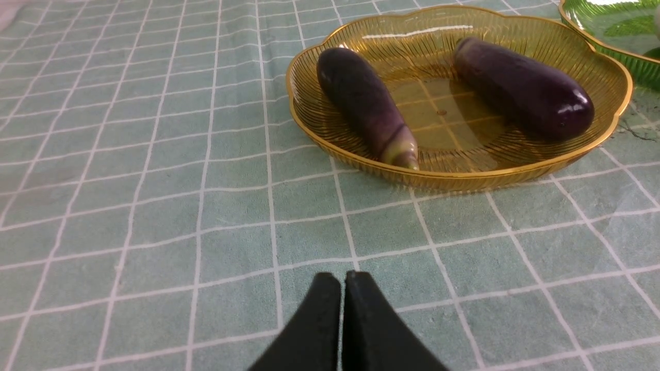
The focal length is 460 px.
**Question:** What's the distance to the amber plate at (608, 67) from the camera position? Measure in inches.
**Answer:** 13.7 inches

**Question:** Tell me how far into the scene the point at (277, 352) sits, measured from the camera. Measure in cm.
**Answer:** 7.9 centimeters

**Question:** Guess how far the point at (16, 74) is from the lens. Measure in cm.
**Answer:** 49.7 centimeters

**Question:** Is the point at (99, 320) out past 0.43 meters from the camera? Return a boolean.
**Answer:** false

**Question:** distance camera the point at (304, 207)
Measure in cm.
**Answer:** 31.3 centimeters

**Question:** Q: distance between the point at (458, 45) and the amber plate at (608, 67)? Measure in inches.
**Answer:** 4.8 inches

